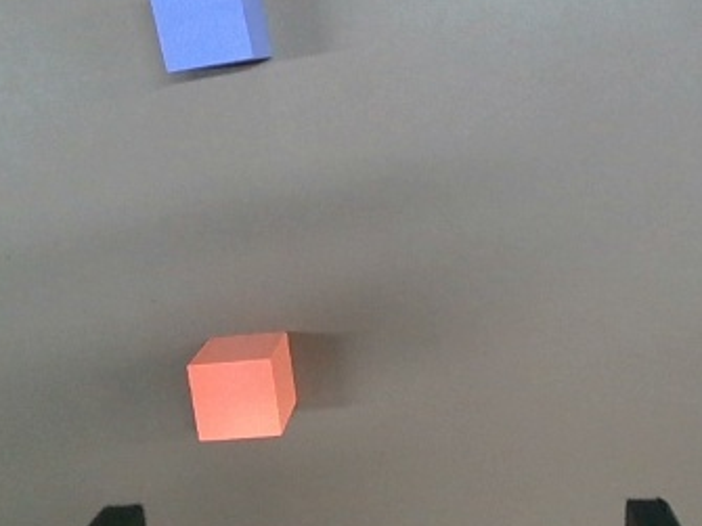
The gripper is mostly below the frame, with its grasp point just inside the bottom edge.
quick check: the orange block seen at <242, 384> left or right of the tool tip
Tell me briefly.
Left, no doubt.
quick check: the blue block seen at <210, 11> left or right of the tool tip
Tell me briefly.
Left, no doubt.
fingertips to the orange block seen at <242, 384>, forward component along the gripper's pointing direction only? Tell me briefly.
Roughly 41.2 cm.
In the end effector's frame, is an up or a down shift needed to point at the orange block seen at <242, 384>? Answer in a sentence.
Move down.
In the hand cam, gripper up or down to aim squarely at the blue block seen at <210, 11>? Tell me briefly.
Up, in its own frame.
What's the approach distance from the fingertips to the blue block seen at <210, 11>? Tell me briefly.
38.5 cm more.
